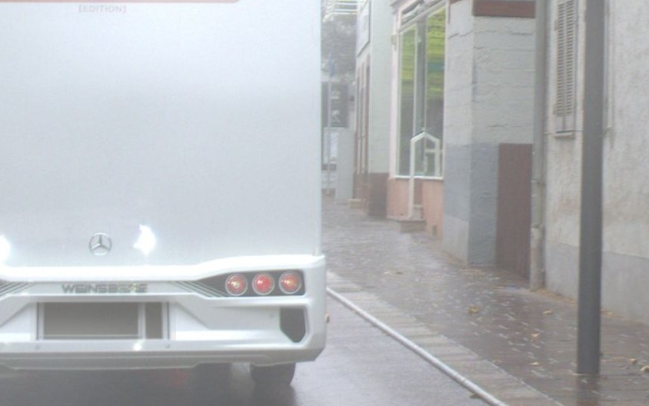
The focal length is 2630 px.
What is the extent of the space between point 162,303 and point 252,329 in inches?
17.9

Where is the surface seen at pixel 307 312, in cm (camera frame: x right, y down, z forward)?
(-8, 53, 1293)

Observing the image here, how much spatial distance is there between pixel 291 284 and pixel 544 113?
15.3m

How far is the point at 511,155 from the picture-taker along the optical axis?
28.0 m

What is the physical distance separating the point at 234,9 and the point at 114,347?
68.5 inches

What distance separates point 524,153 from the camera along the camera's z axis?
28.0m

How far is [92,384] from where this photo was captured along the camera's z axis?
1283 cm

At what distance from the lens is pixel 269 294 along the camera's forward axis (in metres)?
12.9

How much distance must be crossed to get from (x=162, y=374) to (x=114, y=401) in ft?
0.90

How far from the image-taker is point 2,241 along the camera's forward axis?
12827 millimetres

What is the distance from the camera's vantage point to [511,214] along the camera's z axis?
28.0 metres

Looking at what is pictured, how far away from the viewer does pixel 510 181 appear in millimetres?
28010

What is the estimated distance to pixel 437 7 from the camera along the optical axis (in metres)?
38.1

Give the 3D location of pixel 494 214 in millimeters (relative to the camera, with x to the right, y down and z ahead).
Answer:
(1814, 127, 28108)

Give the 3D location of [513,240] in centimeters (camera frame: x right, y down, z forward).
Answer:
(201, 40, 2803)

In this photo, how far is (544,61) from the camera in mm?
27953
